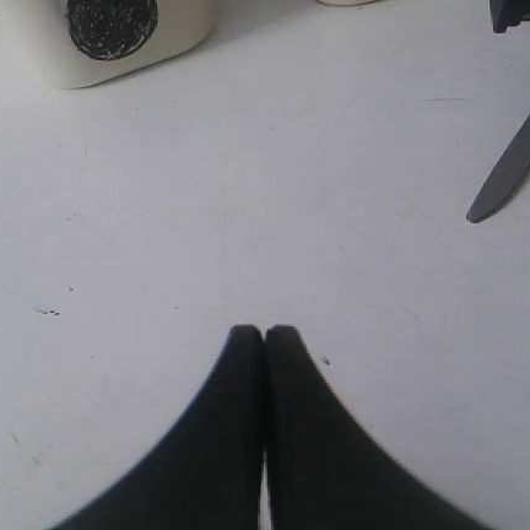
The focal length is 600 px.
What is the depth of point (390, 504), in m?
0.063
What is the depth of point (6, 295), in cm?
33.5
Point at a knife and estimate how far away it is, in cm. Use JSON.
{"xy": [515, 156], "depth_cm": 33.7}
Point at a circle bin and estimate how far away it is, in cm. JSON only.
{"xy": [111, 3], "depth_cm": 44.0}
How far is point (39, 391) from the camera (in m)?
0.284
